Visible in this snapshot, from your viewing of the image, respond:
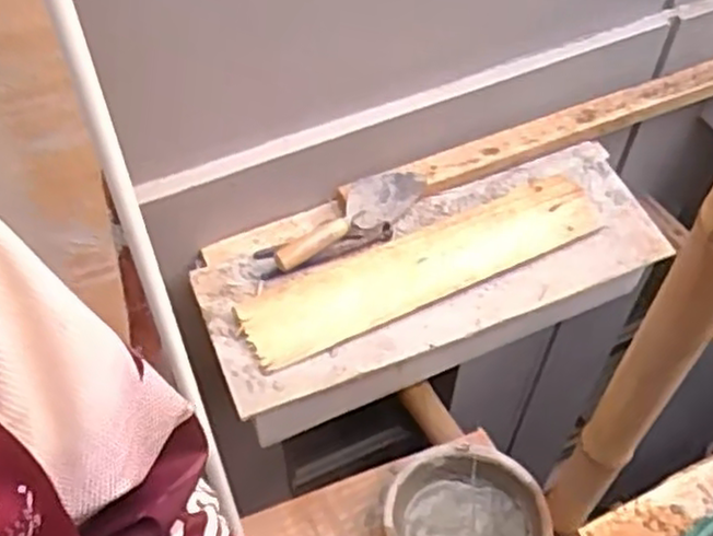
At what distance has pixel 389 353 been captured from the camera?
3.728 ft

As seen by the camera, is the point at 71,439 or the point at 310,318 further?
the point at 310,318

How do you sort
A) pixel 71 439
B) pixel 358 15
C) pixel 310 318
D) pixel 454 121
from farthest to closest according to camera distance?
pixel 454 121 → pixel 310 318 → pixel 358 15 → pixel 71 439

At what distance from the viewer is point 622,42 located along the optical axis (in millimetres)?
1341

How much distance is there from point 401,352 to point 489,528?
1.235 feet

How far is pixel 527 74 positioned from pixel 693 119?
50.1 centimetres

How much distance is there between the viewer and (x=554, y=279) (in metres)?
1.21

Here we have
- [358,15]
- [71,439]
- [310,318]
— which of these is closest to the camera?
[71,439]

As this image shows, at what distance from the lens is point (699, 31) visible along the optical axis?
1.39 m

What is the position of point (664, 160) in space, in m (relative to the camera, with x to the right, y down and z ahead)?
(0.665, -0.234, 1.700)

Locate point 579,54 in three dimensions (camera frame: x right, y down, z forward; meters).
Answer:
(0.373, -0.359, 1.306)

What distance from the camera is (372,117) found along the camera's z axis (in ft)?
4.01

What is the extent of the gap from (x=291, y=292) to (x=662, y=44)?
800 millimetres

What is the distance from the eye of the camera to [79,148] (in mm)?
763

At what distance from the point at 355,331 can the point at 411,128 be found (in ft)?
1.13

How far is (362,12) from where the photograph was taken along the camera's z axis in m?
1.01

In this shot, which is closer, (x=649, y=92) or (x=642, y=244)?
(x=642, y=244)

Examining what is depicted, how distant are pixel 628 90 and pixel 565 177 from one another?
0.24 m

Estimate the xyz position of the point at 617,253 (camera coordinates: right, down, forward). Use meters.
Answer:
(0.408, -0.024, 1.236)

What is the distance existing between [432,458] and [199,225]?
21.60 inches

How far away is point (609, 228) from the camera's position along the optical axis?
4.113 feet

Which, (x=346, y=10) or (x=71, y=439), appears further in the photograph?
(x=346, y=10)
